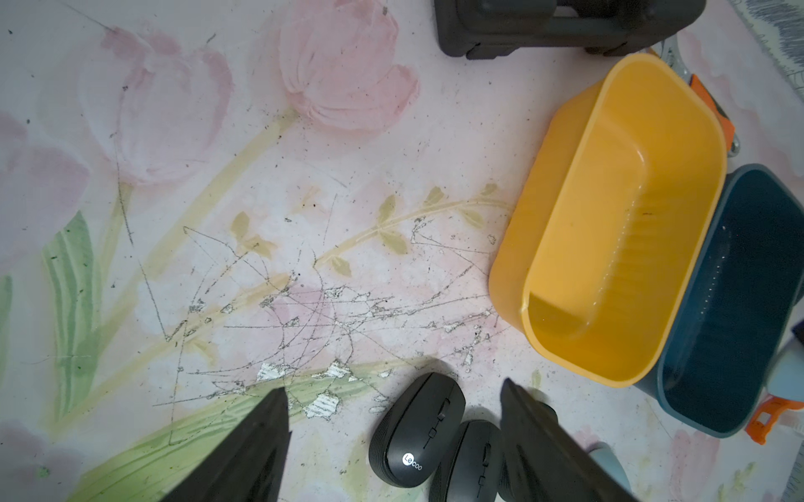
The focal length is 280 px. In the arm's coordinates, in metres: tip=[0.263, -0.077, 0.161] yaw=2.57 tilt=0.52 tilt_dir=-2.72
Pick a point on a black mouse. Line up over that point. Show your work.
Black mouse: pixel (420, 424)
Where the gripper would land: (346, 302)
Error right in the image: about 0.056 m
Error up in the image: about -0.093 m
Image right, in the arm's axes = (cos(yaw), sin(yaw)) = (cos(2.57), sin(2.57)) = (-0.841, 0.541)
Image up, in the arm's axes = (-sin(yaw), cos(yaw)) = (-0.541, -0.841)
Move = error right * image right + error up * image up = 0.056 * (-0.841, 0.541) + (-0.093) * (-0.541, -0.841) = (0.003, 0.109) m
New position = tip + move = (0.263, -0.077) + (0.003, 0.109) = (0.266, 0.032) m
Distance to move = sqrt(0.003^2 + 0.109^2) = 0.109 m
Lined up before the move (within 0.02 m)? 0.109 >= 0.02, so no
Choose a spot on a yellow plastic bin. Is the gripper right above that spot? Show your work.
Yellow plastic bin: pixel (593, 265)
Where the gripper would land: (346, 302)
Error right in the image: about 0.261 m
Error up in the image: about 0.020 m
Image right, in the arm's axes = (cos(yaw), sin(yaw)) = (cos(2.57), sin(2.57)) = (-0.841, 0.541)
Image up, in the arm's axes = (-sin(yaw), cos(yaw)) = (-0.541, -0.841)
Move = error right * image right + error up * image up = 0.261 * (-0.841, 0.541) + 0.020 * (-0.541, -0.841) = (-0.230, 0.124) m
New position = tip + move = (0.263, -0.077) + (-0.230, 0.124) = (0.033, 0.047) m
Distance to move = sqrt((-0.230)^2 + 0.124^2) = 0.261 m
Lined up (within 0.02 m)? 0.261 >= 0.02, so no
